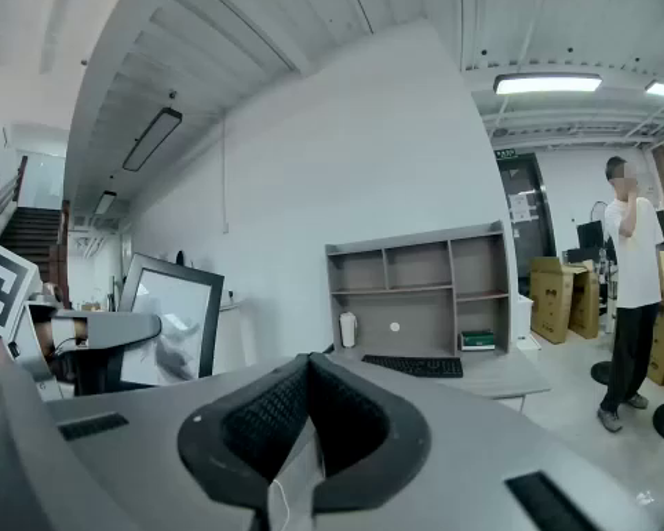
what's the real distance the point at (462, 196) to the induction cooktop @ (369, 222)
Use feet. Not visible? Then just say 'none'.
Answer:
none
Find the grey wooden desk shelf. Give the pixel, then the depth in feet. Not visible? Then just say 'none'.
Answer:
(430, 273), 3.5ft
